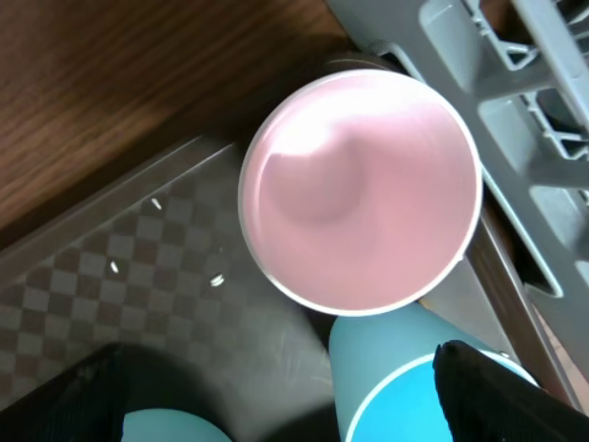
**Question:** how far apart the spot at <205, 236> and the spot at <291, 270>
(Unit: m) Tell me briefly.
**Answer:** Straight line: 0.087 metres.

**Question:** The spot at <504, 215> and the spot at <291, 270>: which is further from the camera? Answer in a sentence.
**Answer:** The farther one is the spot at <504, 215>.

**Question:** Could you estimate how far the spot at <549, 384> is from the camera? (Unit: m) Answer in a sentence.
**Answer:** The depth is 0.233 metres.

